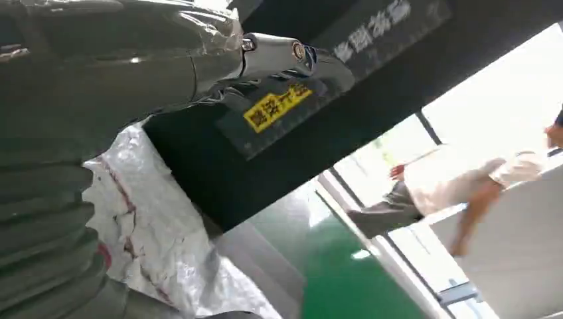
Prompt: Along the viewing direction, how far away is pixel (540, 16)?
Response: 19.0 cm.

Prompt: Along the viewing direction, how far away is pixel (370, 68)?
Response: 22.6 cm.

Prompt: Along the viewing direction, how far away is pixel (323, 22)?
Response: 21.8 cm.

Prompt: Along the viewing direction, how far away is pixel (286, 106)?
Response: 25.4 cm.

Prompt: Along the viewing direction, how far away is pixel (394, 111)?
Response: 23.7 cm.

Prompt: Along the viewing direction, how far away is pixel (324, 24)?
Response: 21.9 cm.

